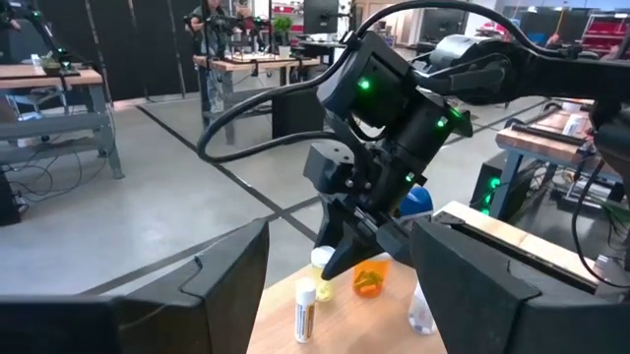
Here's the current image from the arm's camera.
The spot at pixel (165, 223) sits 2.1 m from the camera.
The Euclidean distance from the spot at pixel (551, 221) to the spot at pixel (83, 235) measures 3.0 m.
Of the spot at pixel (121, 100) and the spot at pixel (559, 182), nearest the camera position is the spot at pixel (559, 182).
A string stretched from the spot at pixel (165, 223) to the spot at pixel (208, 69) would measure 1.9 m.
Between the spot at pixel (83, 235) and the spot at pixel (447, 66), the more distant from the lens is the spot at pixel (83, 235).
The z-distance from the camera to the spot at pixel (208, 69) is 3.3 m.
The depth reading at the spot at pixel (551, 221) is 2.1 m.
